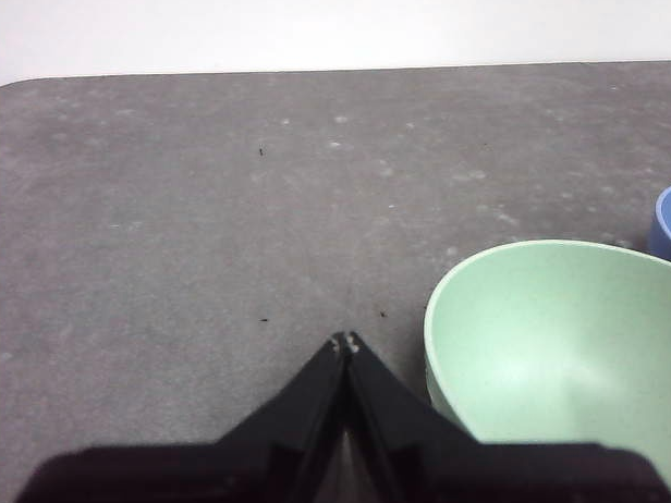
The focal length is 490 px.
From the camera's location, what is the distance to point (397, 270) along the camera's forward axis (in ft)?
1.14

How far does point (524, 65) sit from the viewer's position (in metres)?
0.75

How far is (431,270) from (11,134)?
1.553 ft

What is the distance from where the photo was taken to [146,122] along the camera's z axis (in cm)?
56.3

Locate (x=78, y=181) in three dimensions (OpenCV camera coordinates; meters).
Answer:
(-0.230, -0.063, 0.451)

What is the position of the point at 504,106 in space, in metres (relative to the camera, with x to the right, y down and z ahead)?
(0.211, -0.181, 0.614)

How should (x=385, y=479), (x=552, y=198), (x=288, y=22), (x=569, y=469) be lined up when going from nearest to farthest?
(x=569, y=469), (x=385, y=479), (x=552, y=198), (x=288, y=22)

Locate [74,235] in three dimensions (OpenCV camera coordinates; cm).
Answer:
(-19.8, -1.2, 38.2)

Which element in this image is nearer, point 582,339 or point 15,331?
point 582,339

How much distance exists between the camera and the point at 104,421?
0.25 m

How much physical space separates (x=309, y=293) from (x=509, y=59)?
1.996ft

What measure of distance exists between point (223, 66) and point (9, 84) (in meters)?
0.28

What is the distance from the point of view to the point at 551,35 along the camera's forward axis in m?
0.74

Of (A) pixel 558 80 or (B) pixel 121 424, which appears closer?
(B) pixel 121 424

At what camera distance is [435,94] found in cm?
64.7

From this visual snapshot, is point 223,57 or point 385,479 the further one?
point 223,57

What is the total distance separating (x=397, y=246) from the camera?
37.1cm

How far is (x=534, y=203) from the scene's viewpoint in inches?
16.70

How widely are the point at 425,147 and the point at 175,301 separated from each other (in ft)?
1.02

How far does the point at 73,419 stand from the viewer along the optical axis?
252 mm

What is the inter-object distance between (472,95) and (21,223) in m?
0.53

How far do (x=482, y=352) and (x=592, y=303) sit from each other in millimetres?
62

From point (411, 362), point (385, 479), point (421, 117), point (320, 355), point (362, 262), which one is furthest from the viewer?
point (421, 117)
